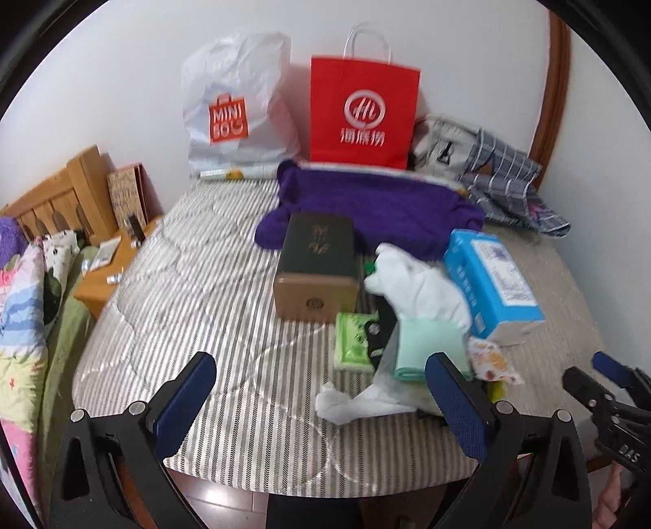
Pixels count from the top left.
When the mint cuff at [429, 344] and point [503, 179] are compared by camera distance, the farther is point [503, 179].
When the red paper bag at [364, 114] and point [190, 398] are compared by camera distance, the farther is the red paper bag at [364, 114].
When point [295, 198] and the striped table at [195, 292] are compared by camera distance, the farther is point [295, 198].
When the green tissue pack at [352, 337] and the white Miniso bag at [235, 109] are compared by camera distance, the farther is the white Miniso bag.
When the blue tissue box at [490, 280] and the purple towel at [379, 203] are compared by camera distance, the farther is the purple towel.
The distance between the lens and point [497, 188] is 37.9 centimetres.
